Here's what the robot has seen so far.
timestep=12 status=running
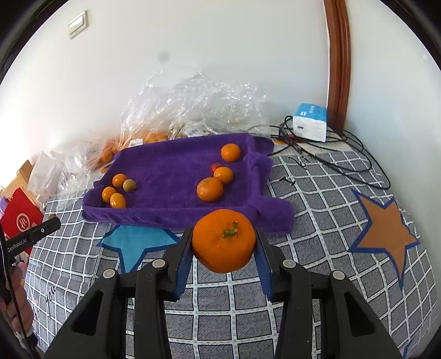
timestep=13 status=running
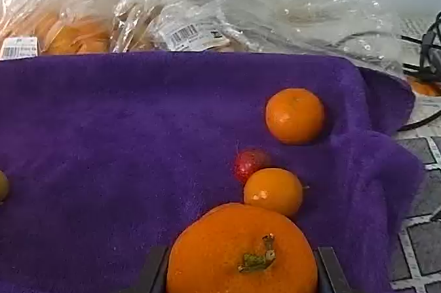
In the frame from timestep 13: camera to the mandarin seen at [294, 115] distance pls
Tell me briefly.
Roughly 10.2 inches.
